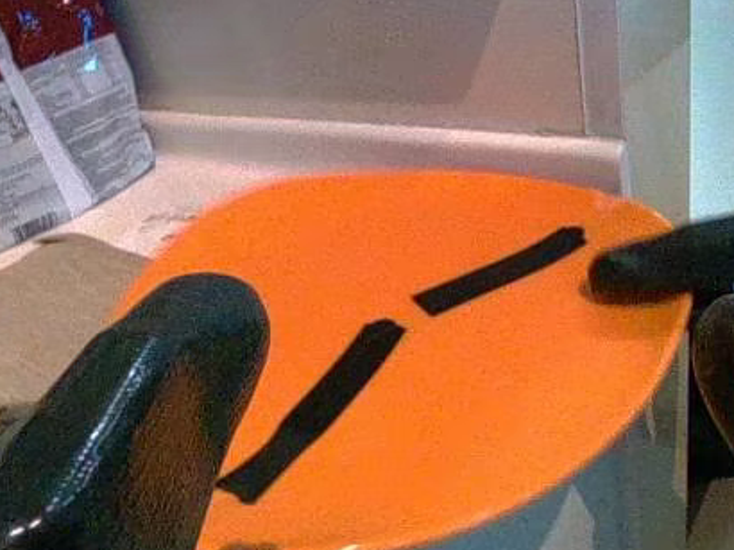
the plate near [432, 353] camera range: 26.8 cm.
